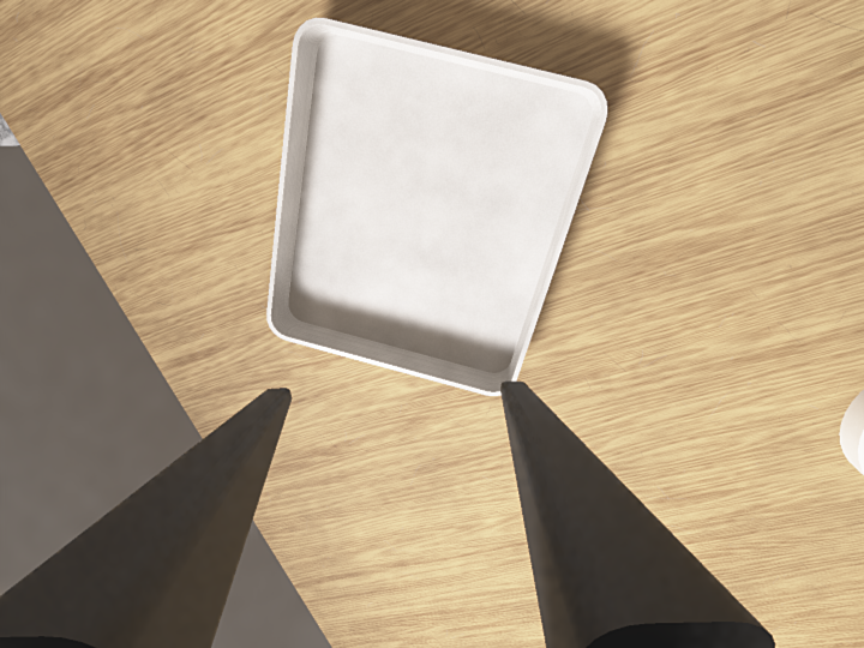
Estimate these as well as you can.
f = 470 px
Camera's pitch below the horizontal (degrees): 67°
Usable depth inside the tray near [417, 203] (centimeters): 2.6 cm
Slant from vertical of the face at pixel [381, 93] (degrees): 90°
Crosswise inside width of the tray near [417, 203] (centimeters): 15.5 cm
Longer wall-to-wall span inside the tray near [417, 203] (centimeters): 17.3 cm
